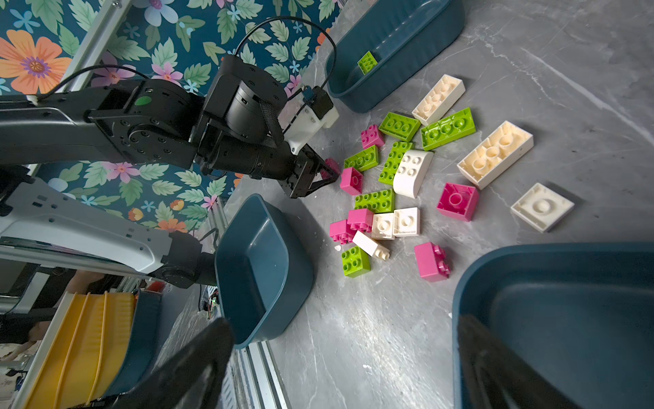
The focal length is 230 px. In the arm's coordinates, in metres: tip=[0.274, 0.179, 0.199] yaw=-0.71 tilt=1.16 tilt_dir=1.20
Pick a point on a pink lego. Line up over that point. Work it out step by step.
Pink lego: at (460, 198)
Going straight down, the gripper lands at: (459, 342)
Gap right in the picture: about 0.041 m
Gap up in the picture: about 0.127 m
Picture right, in the arm's axes = (cos(yaw), sin(yaw)) = (cos(-0.71), sin(-0.71)) = (0.758, -0.652)
Picture up, in the arm's axes = (-sin(yaw), cos(yaw)) = (0.652, 0.758)
Move = gap right * picture right + gap up * picture up = 0.041 * (0.758, -0.652) + 0.127 * (0.652, 0.758) = (0.114, 0.070) m
Goal = tip + move = (0.274, 0.179) + (0.114, 0.070) = (0.388, 0.249) m
Distance to move = sqrt(0.114^2 + 0.070^2) = 0.134 m
Lined up already (within 0.02 m)? 0.134 >= 0.02, so no
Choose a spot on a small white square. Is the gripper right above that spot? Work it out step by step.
Small white square: at (541, 208)
Going straight down, the gripper lands at: (459, 342)
Gap right in the picture: about 0.101 m
Gap up in the picture: about 0.094 m
Picture right, in the arm's axes = (cos(yaw), sin(yaw)) = (cos(-0.71), sin(-0.71)) = (0.758, -0.652)
Picture up, in the arm's axes = (-sin(yaw), cos(yaw)) = (0.652, 0.758)
Move = gap right * picture right + gap up * picture up = 0.101 * (0.758, -0.652) + 0.094 * (0.652, 0.758) = (0.138, 0.005) m
Goal = tip + move = (0.274, 0.179) + (0.138, 0.005) = (0.412, 0.184) m
Distance to move = sqrt(0.138^2 + 0.005^2) = 0.138 m
Lined up (within 0.02 m)? 0.138 >= 0.02, so no
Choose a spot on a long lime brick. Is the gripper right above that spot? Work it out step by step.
Long lime brick: at (455, 126)
Going straight down, the gripper lands at: (459, 342)
Gap right in the picture: about 0.061 m
Gap up in the picture: about 0.219 m
Picture right, in the arm's axes = (cos(yaw), sin(yaw)) = (cos(-0.71), sin(-0.71)) = (0.758, -0.652)
Picture up, in the arm's axes = (-sin(yaw), cos(yaw)) = (0.652, 0.758)
Move = gap right * picture right + gap up * picture up = 0.061 * (0.758, -0.652) + 0.219 * (0.652, 0.758) = (0.189, 0.126) m
Goal = tip + move = (0.274, 0.179) + (0.189, 0.126) = (0.463, 0.305) m
Distance to move = sqrt(0.189^2 + 0.126^2) = 0.227 m
Lined up (within 0.02 m)? 0.227 >= 0.02, so no
